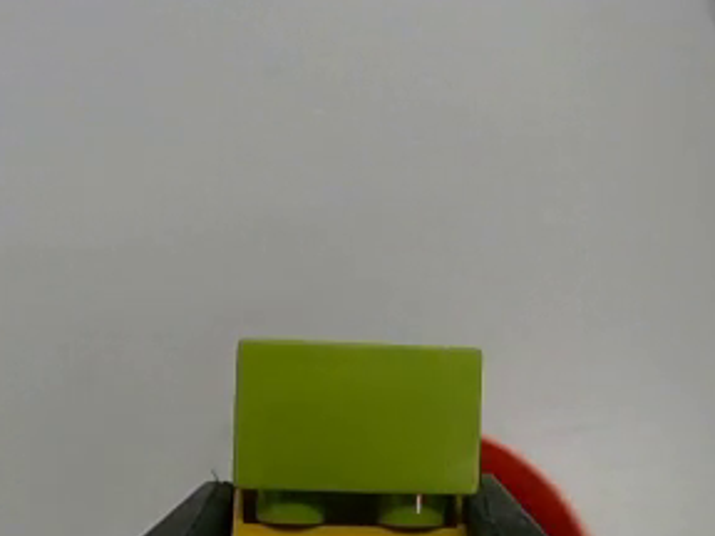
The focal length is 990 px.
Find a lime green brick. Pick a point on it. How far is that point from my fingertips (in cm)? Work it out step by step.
Where the fingertips would meet: pixel (352, 499), depth ≈ 14.9 cm
Lime green brick: pixel (328, 415), depth ≈ 13.1 cm
Ahead = object depth - fingertip depth = 13.1 - 14.9 = -1.8 cm
Right of the fingertips ≈ -0.3 cm
Down from the fingertips ≈ -1.3 cm
Straight-line distance = sqrt(ahead^2 + right^2 + down^2) = sqrt((-1.8)^2 + (-0.3)^2 + (-1.3)^2) = 2.2 cm
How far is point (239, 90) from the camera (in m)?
0.56
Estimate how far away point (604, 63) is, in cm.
57.1
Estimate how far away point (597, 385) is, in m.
0.49
